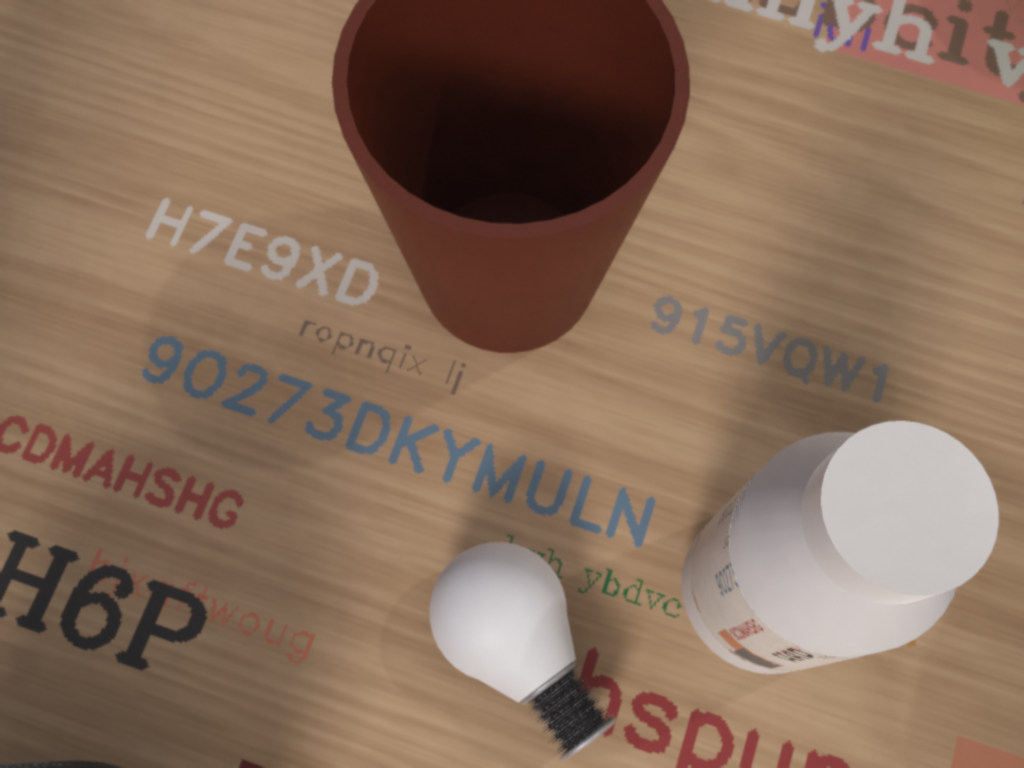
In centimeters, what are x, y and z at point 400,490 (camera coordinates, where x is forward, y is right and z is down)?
(29.5, -3.0, 2.8)

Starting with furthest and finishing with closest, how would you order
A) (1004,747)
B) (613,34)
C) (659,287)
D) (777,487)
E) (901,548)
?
(659,287), (1004,747), (613,34), (777,487), (901,548)

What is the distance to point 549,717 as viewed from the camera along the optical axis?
25.9cm

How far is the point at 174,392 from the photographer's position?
0.303 m

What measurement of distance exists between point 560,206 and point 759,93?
7.4cm

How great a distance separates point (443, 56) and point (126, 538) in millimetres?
149

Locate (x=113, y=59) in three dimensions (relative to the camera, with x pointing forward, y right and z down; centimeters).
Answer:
(33.5, -12.1, -9.8)

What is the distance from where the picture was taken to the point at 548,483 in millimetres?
296

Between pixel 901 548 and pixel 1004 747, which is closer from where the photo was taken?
pixel 901 548

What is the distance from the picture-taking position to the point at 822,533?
0.188 m

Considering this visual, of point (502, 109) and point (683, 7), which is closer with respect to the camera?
point (502, 109)

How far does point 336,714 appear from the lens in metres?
0.278

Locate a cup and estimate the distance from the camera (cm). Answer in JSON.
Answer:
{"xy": [510, 147], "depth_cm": 29.8}

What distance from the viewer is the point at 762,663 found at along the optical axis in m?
0.260

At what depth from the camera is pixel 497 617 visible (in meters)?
0.253

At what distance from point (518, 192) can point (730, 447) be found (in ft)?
0.308

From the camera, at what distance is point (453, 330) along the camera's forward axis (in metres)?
0.301

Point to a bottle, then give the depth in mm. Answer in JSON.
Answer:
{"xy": [840, 548], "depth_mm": 184}

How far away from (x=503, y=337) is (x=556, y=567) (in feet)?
0.203
